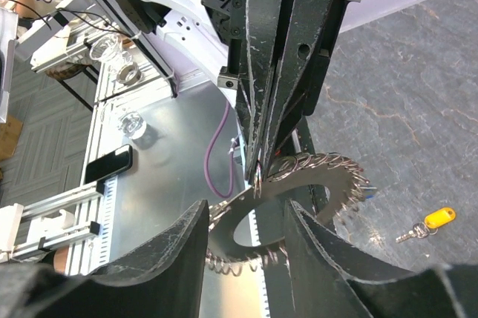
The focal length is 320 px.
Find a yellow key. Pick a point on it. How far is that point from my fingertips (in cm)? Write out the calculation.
Where the fingertips would meet: pixel (245, 206), depth ≈ 14.9 cm
Yellow key: pixel (440, 216), depth ≈ 50.0 cm
Ahead = object depth - fingertip depth = 50.0 - 14.9 = 35.1 cm
Right of the fingertips ≈ 30.2 cm
Down from the fingertips ≈ 5.8 cm
Straight-line distance = sqrt(ahead^2 + right^2 + down^2) = sqrt(35.1^2 + 30.2^2 + 5.8^2) = 46.7 cm
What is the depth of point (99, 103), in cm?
99.6
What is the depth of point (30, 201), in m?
2.190
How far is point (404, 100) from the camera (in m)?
0.622
